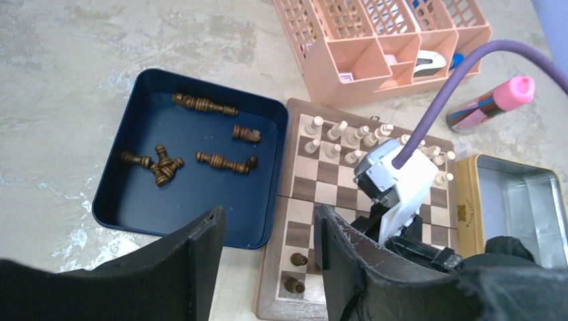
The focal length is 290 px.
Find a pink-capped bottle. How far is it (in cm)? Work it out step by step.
Position in the image: (512, 95)
Endpoints: (486, 94), (497, 115)
Size in the image = sqrt((497 - 486)**2 + (115 - 94)**2) = 24 px
True size ~ 3.6 cm
Distance = focal length * true size / size in the image = 290 * 3.6 / 24 = 43.5 cm
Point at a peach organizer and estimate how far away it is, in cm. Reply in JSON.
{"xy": [446, 23], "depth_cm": 48.5}
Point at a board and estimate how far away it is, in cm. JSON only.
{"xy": [316, 180], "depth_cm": 38.5}
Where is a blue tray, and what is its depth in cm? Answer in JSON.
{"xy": [140, 207], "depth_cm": 33.7}
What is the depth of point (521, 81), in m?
0.403
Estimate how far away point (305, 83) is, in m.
0.451
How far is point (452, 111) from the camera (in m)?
0.505
